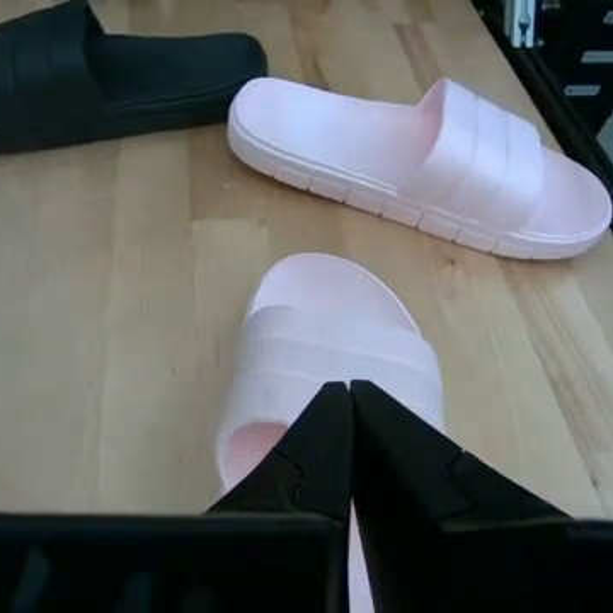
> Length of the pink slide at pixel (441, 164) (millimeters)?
245 millimeters
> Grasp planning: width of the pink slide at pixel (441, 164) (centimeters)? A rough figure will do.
9 centimeters
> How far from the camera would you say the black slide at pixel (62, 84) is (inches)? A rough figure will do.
13 inches
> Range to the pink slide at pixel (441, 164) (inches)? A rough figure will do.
12 inches
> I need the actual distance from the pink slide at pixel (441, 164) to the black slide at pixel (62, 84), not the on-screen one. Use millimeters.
237 millimeters
